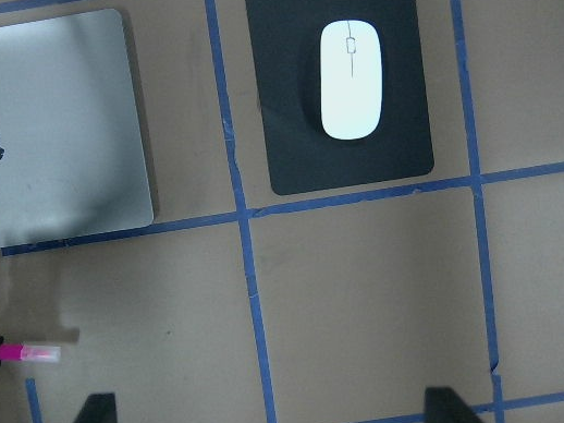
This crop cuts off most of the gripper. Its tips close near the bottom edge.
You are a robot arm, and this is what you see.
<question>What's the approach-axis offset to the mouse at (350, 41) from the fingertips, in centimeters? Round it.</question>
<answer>around 33 centimeters</answer>
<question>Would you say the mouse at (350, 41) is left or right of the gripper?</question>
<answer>right</answer>
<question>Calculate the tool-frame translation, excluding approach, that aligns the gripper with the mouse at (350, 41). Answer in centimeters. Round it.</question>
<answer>right 10 centimeters; up 19 centimeters</answer>
